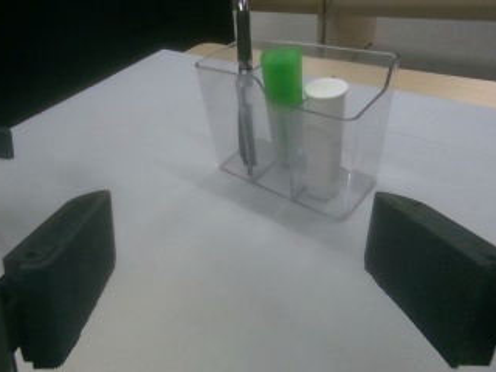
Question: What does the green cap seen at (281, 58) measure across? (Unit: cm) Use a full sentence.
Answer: The real width of the green cap seen at (281, 58) is roughly 2.3 cm.

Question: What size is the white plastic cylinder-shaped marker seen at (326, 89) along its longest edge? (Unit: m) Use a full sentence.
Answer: Measured along its longest side, the white plastic cylinder-shaped marker seen at (326, 89) is about 0.082 m.

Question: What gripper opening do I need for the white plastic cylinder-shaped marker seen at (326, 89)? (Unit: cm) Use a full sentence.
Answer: The true width of the white plastic cylinder-shaped marker seen at (326, 89) is 2.3 cm.

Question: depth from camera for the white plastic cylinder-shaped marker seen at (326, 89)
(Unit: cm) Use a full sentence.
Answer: Measured from the camera, the white plastic cylinder-shaped marker seen at (326, 89) is 21.1 cm away.

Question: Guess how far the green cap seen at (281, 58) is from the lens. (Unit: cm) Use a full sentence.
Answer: The green cap seen at (281, 58) appears at a camera distance of 19.8 cm.

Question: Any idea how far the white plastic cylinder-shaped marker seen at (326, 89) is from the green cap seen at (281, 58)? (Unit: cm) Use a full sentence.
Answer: As the crow flies, the white plastic cylinder-shaped marker seen at (326, 89) to the green cap seen at (281, 58) is 3.7 cm.

